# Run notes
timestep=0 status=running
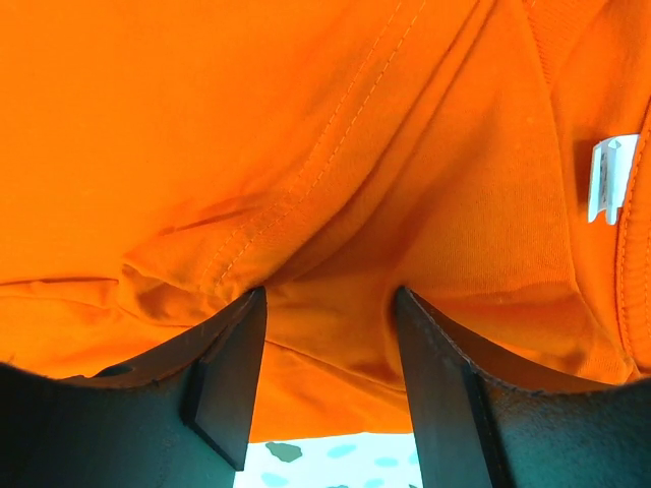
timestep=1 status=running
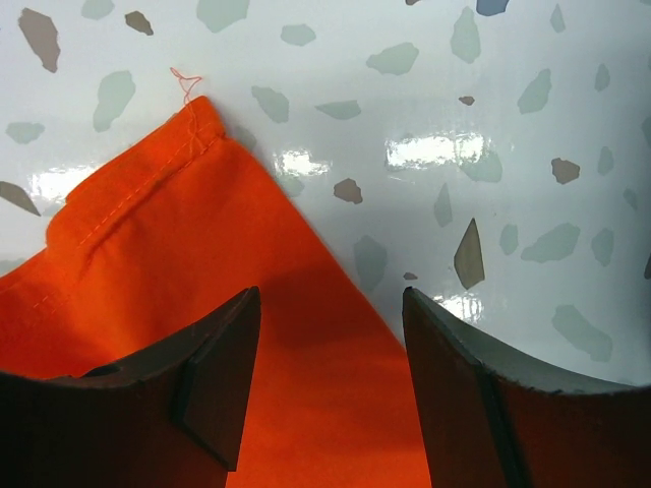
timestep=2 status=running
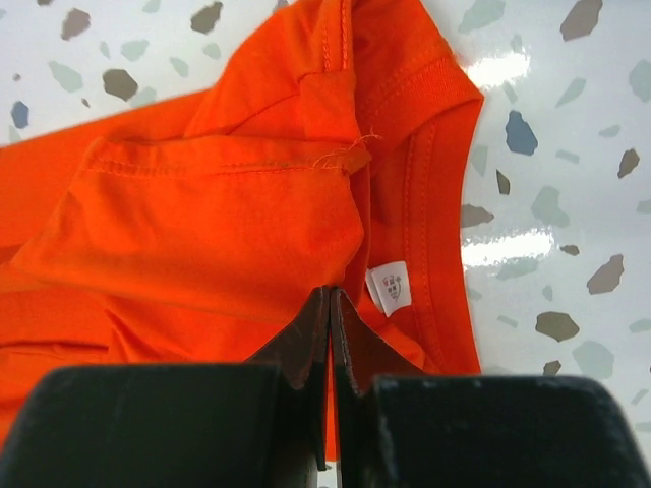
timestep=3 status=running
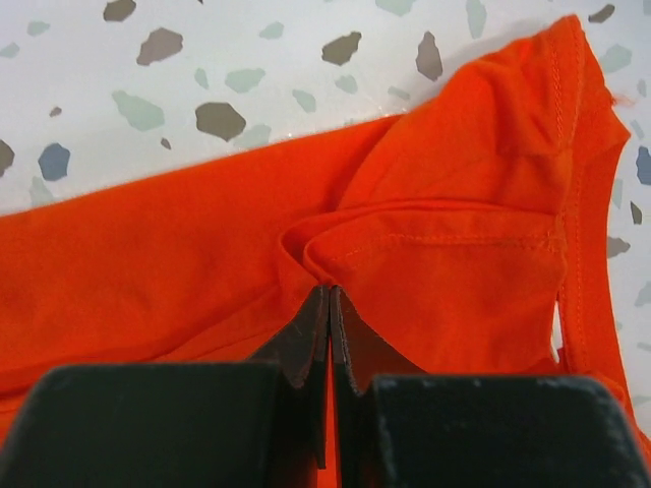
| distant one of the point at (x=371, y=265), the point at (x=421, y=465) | The point at (x=371, y=265). |
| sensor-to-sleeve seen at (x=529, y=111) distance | 0.157 meters. |
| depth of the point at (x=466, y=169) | 0.171 meters. |
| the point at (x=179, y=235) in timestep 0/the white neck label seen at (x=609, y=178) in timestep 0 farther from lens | The point at (x=179, y=235) in timestep 0. |
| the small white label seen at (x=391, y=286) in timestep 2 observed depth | 0.213 meters. |
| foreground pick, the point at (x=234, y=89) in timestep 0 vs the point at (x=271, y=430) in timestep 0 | The point at (x=234, y=89) in timestep 0. |
